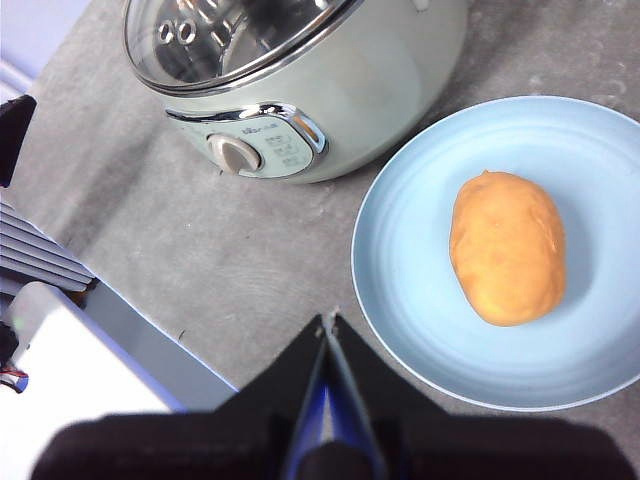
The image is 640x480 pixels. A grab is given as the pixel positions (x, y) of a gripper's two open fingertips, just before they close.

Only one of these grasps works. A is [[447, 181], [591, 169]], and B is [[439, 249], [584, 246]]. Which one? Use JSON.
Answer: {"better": "B", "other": "slips"}

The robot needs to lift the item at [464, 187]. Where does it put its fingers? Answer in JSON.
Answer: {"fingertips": [[436, 250], [588, 251]]}

